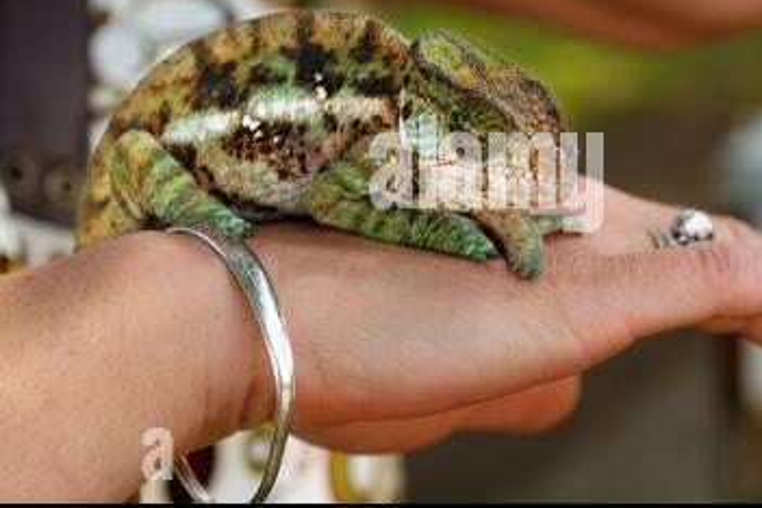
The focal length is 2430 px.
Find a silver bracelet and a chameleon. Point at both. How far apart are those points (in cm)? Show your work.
Silver bracelet: at (274, 352), depth ≈ 57.7 cm
Chameleon: at (311, 133), depth ≈ 62.7 cm
Offset across the image ≈ 5.4 cm
Depth offset = 62.7 − 57.7 = 5.0 cm
Total distance = √(offset across the image² + depth offset²) = √(5.4² + 5.0²) = 7.4 cm
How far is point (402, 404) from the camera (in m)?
0.595
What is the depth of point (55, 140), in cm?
77.2
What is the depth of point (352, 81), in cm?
62.0
